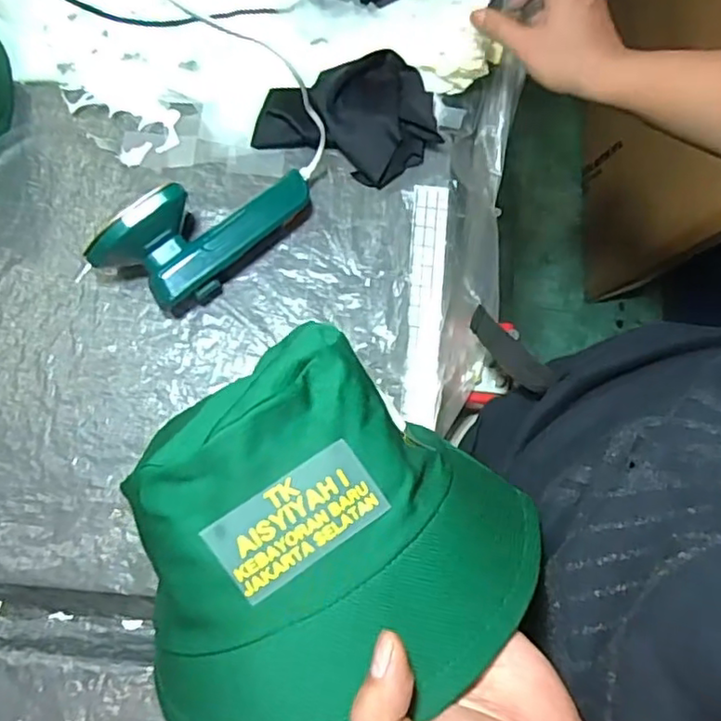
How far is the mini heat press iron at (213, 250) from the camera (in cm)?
53.5
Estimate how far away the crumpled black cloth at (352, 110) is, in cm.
58.9
